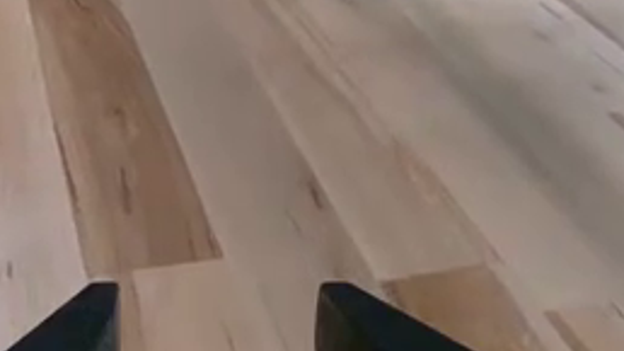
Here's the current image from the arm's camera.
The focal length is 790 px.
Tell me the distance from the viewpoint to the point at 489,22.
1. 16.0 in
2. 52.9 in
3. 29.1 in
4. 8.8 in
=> 1
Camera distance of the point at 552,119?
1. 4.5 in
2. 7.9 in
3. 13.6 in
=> 3
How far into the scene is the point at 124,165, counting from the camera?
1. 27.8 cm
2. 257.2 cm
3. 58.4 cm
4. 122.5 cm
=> 1
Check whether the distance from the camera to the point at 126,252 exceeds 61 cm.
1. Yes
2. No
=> 2
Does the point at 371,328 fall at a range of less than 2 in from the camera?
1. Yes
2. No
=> 2
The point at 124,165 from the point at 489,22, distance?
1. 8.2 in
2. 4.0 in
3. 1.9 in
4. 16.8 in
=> 1
